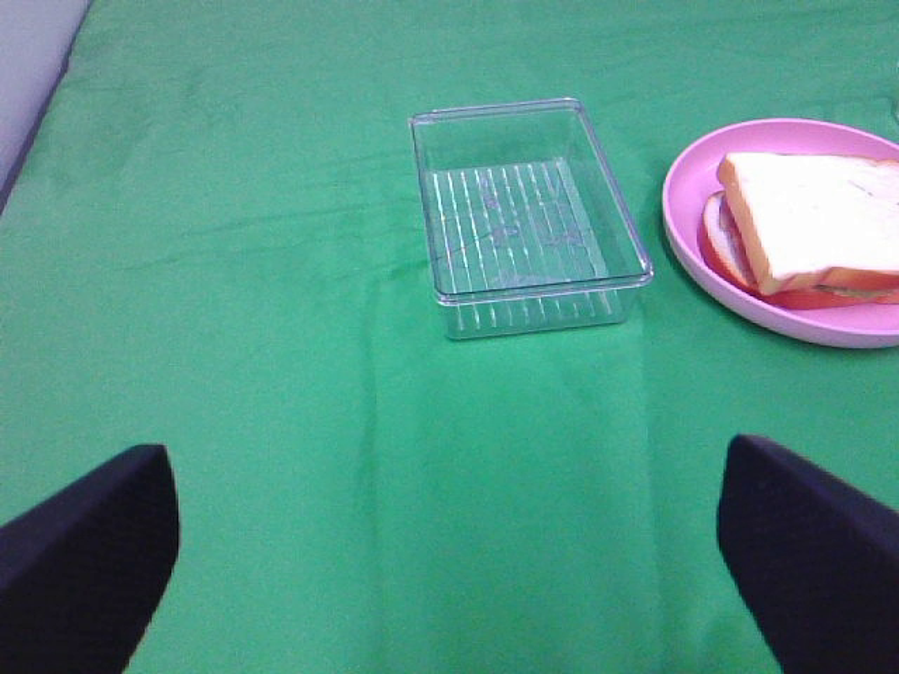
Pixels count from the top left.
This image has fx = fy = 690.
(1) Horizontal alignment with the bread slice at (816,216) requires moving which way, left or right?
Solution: right
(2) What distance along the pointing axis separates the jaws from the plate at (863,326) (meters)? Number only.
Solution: 0.300
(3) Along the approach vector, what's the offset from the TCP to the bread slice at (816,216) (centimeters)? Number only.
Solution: 36.2
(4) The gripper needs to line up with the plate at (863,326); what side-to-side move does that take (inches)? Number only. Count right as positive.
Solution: 10.4
